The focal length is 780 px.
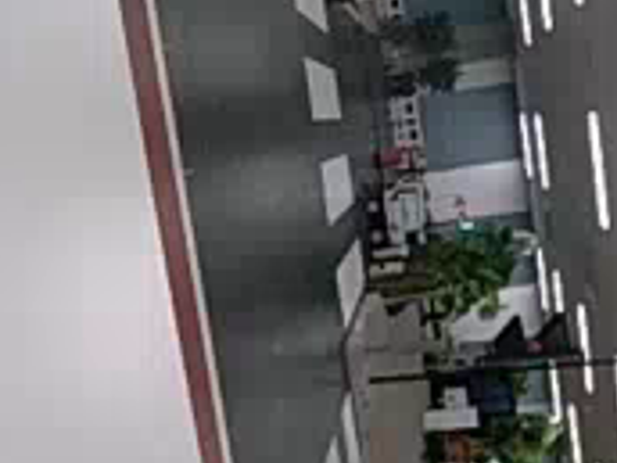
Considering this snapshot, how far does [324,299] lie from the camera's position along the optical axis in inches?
245.40

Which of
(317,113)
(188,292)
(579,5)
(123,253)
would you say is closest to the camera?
(123,253)

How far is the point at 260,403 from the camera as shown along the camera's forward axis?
13.004 ft

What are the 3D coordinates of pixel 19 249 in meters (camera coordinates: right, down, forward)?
(-0.170, 0.010, 0.451)

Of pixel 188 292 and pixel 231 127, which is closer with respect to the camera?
pixel 188 292

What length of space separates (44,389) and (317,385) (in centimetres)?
519.2

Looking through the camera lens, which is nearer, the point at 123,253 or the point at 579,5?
the point at 123,253

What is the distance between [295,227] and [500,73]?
7.11 meters

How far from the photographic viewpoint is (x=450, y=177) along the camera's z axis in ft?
39.74

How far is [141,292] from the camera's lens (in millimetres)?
613

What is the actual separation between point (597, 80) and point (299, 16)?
3375 mm

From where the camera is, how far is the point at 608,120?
7.92m

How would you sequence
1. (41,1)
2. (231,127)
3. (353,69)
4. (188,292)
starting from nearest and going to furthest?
(41,1), (188,292), (231,127), (353,69)

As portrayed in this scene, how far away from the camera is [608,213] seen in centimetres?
843.7

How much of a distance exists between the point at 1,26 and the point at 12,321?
178 millimetres

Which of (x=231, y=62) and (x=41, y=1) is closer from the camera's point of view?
(x=41, y=1)

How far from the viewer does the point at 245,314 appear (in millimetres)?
3929

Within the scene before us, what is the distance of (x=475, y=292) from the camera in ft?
30.57

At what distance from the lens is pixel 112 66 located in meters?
0.62

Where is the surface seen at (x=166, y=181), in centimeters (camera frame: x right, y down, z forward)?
(-55.1, -19.5, 300.7)

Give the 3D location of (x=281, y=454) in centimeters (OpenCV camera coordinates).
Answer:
(-15.1, 121.7, 427.4)

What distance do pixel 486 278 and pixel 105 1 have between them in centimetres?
907.8

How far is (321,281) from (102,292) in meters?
5.67
